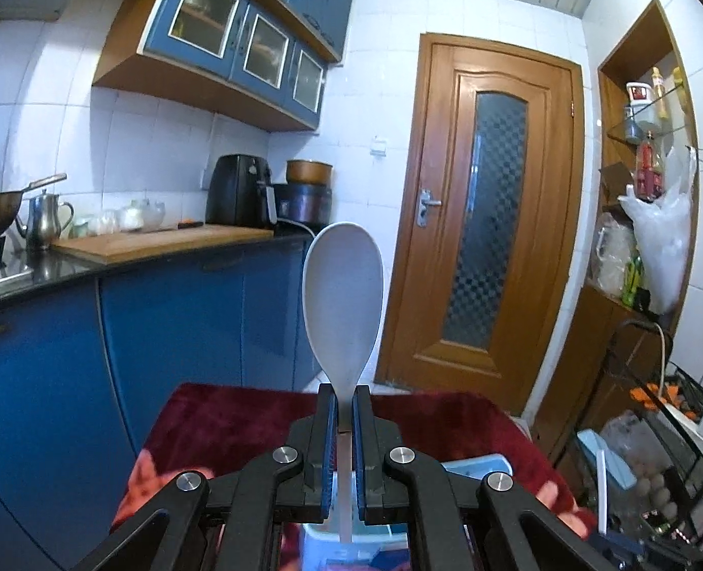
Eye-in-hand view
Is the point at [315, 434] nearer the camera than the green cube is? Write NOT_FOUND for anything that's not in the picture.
NOT_FOUND

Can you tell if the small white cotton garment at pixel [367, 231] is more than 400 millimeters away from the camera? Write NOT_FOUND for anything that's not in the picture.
NOT_FOUND

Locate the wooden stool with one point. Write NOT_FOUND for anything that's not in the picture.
NOT_FOUND

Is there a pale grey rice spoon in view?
Yes.

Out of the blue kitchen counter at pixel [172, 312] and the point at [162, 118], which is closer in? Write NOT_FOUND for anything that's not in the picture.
Looking at the blue kitchen counter at pixel [172, 312] and the point at [162, 118], the camera sits closer to the blue kitchen counter at pixel [172, 312].

